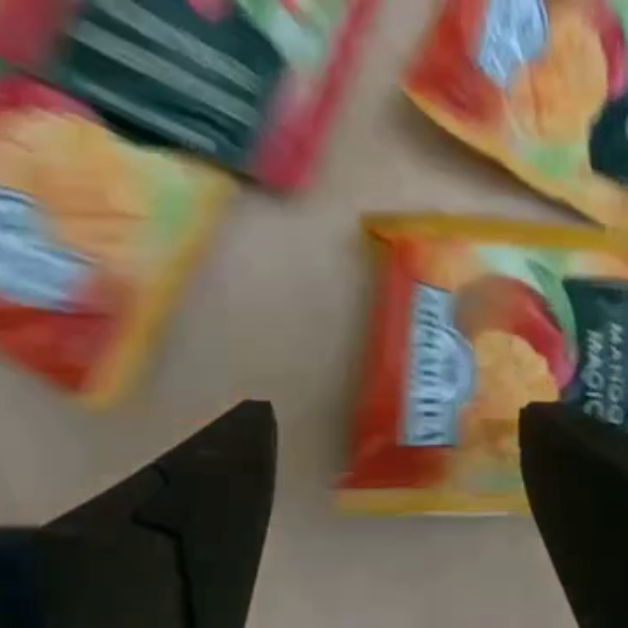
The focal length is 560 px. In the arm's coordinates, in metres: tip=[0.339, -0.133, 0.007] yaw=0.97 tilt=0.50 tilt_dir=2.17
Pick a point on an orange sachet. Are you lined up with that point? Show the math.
Orange sachet: pixel (506, 377)
Where the gripper would land: (395, 411)
Gap right in the image ≈ 0.024 m
Gap up in the image ≈ 0.007 m
Image right, in the arm's axes = (cos(yaw), sin(yaw)) = (cos(0.97), sin(0.97)) = (0.565, 0.825)
Image up, in the arm's axes = (-sin(yaw), cos(yaw)) = (-0.825, 0.565)
Move = gap right × image right + gap up × image up = 0.024 × (0.565, 0.825) + 0.007 × (-0.825, 0.565) = (0.008, 0.024) m
Goal = tip + move = (0.339, -0.133) + (0.008, 0.024) = (0.347, -0.109) m
Distance to move = √(0.008² + 0.024²) = 0.025 m
Lined up (within 0.02 m)? 0.025 ≥ 0.02, so no
